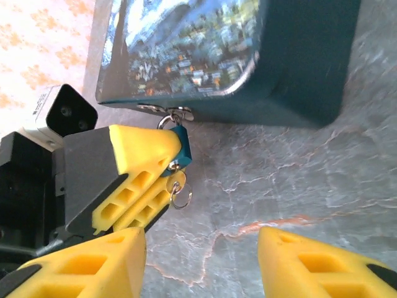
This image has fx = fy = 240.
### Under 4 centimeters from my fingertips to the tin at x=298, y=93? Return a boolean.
false

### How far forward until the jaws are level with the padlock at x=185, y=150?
about 6.1 centimeters

